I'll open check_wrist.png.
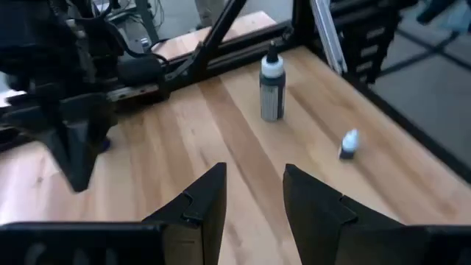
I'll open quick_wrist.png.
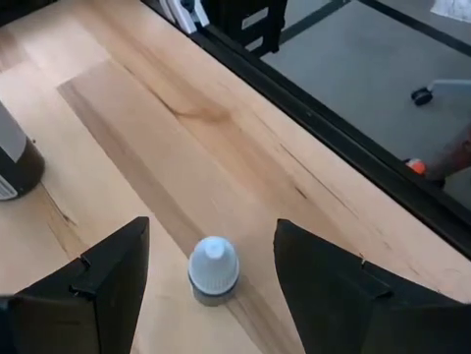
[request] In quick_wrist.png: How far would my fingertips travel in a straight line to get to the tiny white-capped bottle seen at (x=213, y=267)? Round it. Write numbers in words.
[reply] one centimetre
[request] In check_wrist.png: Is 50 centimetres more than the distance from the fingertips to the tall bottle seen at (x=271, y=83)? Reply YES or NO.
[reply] YES
